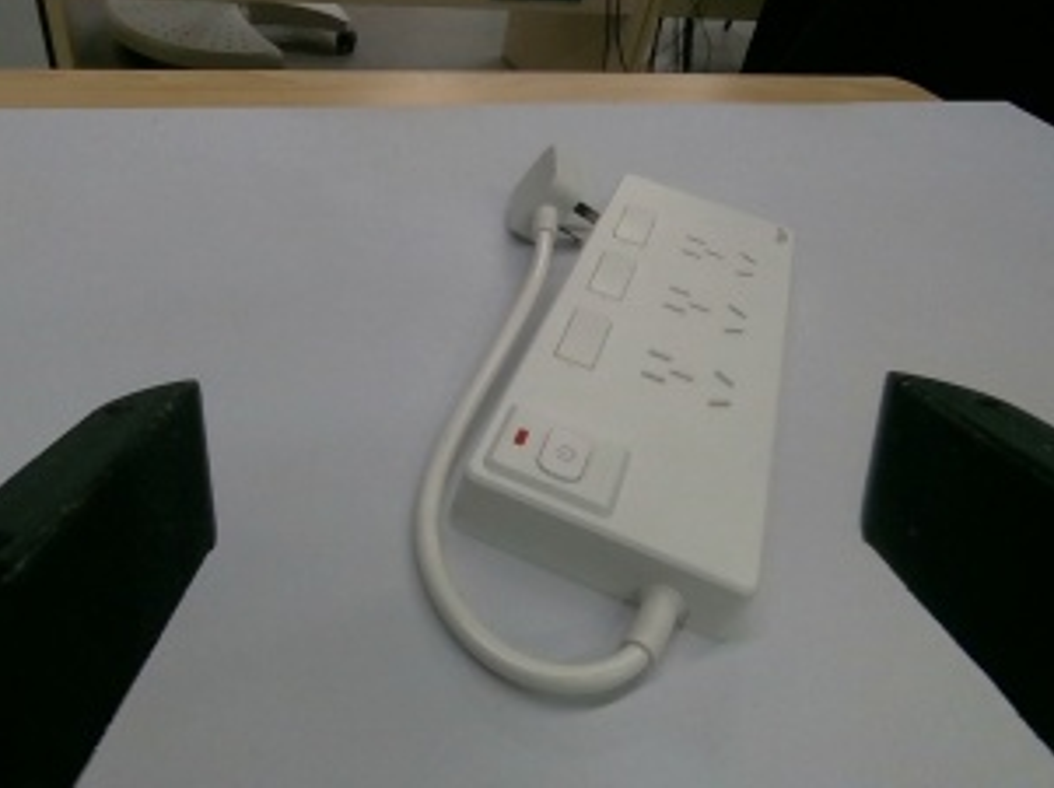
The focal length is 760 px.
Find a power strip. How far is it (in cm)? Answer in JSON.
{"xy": [621, 460], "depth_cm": 22.5}
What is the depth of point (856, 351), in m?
0.332
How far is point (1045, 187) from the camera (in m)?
0.510
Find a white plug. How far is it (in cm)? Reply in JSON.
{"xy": [555, 183], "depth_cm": 33.1}
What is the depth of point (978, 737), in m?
0.206
